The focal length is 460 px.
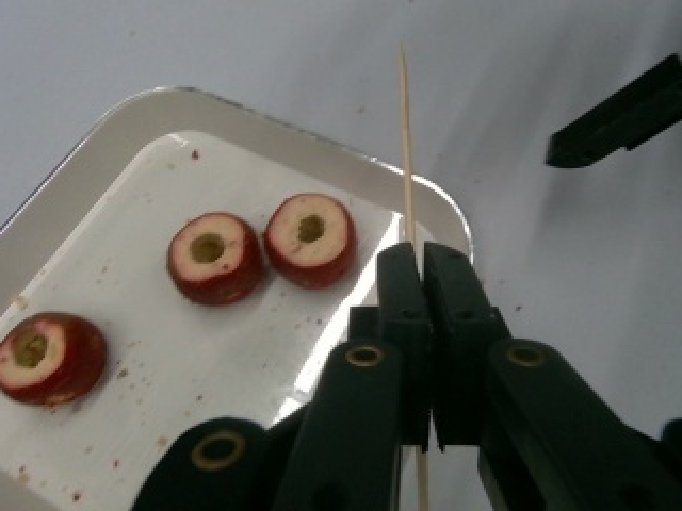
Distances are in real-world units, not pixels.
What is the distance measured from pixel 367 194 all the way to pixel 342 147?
0.020 metres

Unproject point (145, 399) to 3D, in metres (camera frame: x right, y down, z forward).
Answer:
(-0.062, 0.046, 0.153)

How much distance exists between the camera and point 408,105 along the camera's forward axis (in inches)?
7.55

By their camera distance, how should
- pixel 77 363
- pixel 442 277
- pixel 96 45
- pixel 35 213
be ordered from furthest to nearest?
pixel 96 45, pixel 35 213, pixel 77 363, pixel 442 277

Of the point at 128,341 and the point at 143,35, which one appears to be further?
the point at 143,35

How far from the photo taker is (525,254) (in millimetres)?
163

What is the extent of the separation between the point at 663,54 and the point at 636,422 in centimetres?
16.0

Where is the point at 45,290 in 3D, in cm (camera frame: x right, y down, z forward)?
(-10.6, 1.3, 17.3)

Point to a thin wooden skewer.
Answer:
[408,137]

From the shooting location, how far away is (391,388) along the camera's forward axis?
0.062m

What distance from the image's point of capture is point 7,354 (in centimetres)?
14.4

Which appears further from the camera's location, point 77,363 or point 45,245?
point 45,245

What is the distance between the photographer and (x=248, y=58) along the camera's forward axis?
215 mm

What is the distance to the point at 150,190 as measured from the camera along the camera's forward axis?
0.610ft

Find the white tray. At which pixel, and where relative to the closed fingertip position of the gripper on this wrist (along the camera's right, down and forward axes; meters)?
(239, 116), offset (-0.055, -0.061, 0.067)

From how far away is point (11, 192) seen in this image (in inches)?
7.69

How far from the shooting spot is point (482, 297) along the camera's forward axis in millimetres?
79

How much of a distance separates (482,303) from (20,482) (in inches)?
6.01

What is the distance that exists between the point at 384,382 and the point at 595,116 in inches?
4.35
